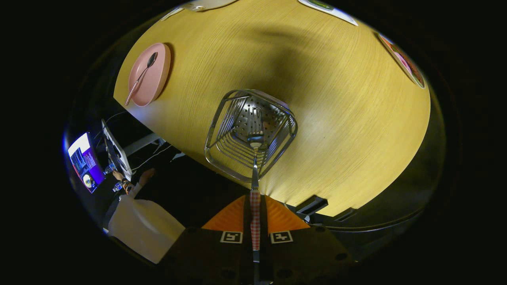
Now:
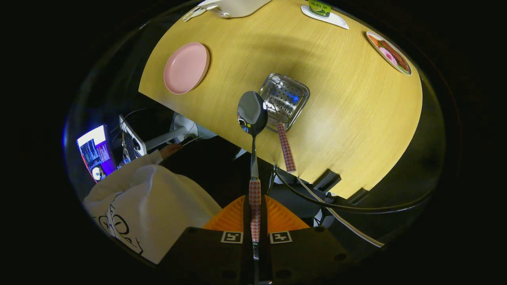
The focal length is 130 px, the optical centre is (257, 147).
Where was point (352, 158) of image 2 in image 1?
[343, 184]
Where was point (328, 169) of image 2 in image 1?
[314, 195]
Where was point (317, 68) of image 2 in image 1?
[314, 70]
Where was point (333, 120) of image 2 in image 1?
[327, 145]
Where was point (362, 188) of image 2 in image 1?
[350, 208]
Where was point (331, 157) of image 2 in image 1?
[319, 184]
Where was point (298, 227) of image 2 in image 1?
on the gripper
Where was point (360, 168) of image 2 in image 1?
[351, 192]
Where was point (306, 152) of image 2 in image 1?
[289, 180]
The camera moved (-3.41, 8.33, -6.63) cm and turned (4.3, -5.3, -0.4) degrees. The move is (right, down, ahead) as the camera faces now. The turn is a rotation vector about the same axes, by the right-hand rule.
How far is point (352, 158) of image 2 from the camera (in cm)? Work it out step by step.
Same point in image 1: (343, 184)
Lens distortion: too large to triangulate
Depth by eye ≈ 27.9 cm
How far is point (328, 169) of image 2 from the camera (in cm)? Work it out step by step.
Same point in image 1: (314, 195)
Lens distortion: too large to triangulate
Depth by eye ≈ 31.2 cm
